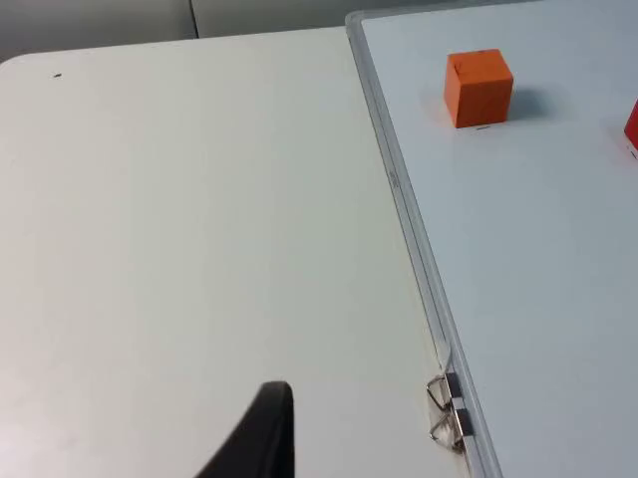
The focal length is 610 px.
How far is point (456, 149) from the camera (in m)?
0.584
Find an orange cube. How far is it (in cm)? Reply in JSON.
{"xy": [478, 89], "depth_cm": 57.0}
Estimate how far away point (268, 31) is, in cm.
80.3
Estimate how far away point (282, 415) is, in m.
0.097
